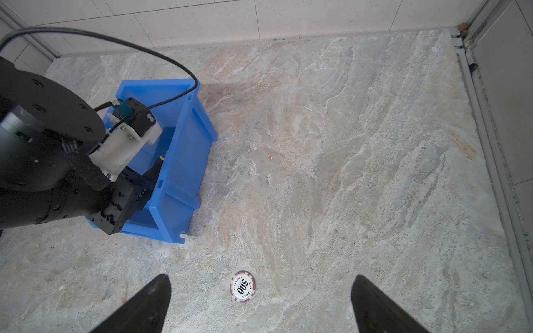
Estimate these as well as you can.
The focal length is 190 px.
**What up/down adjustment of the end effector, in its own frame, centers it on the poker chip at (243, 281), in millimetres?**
It's 182 mm down.

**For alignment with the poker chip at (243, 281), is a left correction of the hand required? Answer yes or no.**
yes

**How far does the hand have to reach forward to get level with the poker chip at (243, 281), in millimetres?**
124 mm in the pointing direction.

